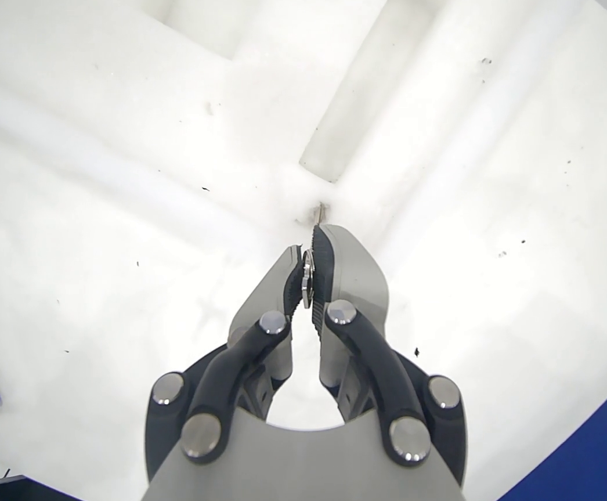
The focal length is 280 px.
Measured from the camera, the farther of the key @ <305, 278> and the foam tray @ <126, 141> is the foam tray.
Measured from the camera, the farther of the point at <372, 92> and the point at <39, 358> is the point at <39, 358>.
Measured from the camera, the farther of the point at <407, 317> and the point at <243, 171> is the point at <407, 317>.
